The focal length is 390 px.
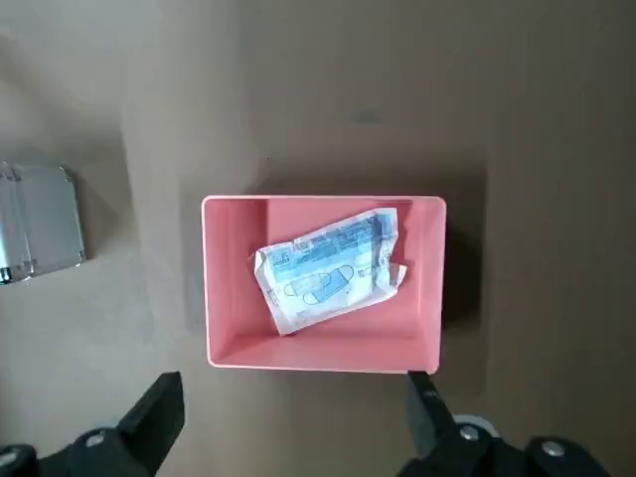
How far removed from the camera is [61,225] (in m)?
0.59

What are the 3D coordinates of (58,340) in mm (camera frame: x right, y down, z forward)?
(-456, 175, 667)

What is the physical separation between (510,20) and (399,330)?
1.609 feet

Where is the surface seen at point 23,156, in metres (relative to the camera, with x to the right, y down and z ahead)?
(-0.489, -0.138, 0.631)

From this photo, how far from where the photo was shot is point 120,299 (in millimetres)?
650

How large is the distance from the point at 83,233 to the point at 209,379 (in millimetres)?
324

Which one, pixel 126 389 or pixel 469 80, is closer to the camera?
pixel 469 80

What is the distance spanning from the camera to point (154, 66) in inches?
23.49

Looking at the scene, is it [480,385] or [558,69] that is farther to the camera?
[480,385]

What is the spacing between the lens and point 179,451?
2.222 feet

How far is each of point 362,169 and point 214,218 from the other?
9.21 inches

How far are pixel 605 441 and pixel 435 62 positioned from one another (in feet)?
2.16

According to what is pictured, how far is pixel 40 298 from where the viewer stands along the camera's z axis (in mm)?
660

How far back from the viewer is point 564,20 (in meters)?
0.55

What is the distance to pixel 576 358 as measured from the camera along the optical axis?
605mm

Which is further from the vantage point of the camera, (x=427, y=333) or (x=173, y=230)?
(x=173, y=230)

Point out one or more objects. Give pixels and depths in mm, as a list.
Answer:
- wrapped new mask (332,269): 586 mm
- pink box (322,364): 540 mm

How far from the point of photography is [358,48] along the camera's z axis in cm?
57.0
